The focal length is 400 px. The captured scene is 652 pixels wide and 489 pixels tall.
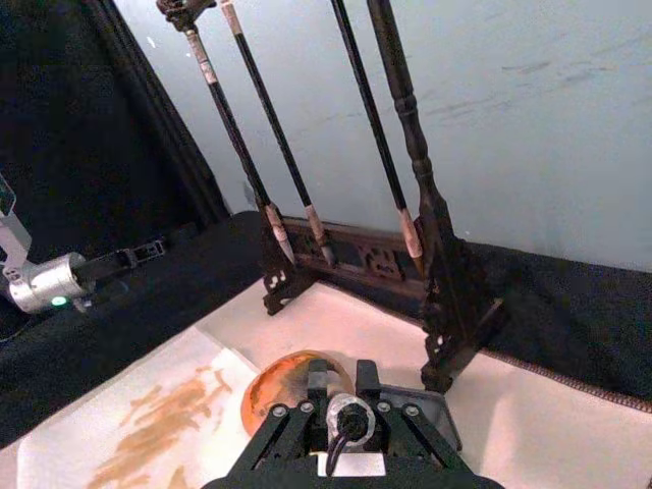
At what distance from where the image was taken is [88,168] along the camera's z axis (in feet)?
3.172

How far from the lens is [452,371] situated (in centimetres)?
30.2

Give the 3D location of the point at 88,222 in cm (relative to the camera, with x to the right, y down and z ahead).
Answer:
(-57.3, -5.4, 96.9)

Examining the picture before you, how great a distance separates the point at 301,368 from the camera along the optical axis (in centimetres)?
36.3

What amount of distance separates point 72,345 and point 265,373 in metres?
0.469

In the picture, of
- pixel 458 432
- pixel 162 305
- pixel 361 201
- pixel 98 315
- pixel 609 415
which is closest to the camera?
pixel 609 415

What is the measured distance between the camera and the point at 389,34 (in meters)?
0.224

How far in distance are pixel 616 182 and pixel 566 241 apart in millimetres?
77

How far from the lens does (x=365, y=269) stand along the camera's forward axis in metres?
0.379

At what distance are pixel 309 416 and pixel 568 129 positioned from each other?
318mm

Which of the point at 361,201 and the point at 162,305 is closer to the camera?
the point at 361,201

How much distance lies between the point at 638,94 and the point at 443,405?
0.253m

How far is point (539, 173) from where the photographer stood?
1.196ft

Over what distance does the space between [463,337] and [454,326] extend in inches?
0.55

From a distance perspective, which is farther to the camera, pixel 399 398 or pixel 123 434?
pixel 123 434

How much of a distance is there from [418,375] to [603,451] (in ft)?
0.434

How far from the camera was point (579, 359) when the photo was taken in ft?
0.904

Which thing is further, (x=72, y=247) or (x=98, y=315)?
(x=72, y=247)

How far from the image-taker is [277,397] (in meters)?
0.342

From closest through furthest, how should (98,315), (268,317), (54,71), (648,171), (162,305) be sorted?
(648,171) → (268,317) → (162,305) → (98,315) → (54,71)

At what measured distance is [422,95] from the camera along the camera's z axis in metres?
0.423

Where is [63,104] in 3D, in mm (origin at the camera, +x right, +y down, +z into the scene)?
(-609, -329, 931)

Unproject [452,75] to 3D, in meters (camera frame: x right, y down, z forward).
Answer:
(0.124, -0.162, 0.382)
